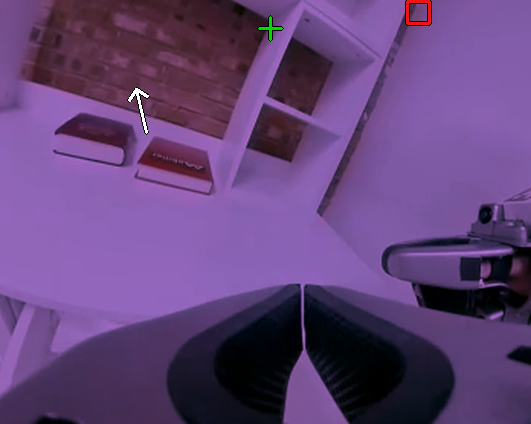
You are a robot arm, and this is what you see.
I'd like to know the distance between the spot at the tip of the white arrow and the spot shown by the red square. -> Around 126.4 cm.
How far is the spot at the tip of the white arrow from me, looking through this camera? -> Around 64.6 cm.
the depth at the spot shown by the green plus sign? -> Around 55.3 cm.
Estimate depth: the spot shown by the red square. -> Around 68.9 cm.
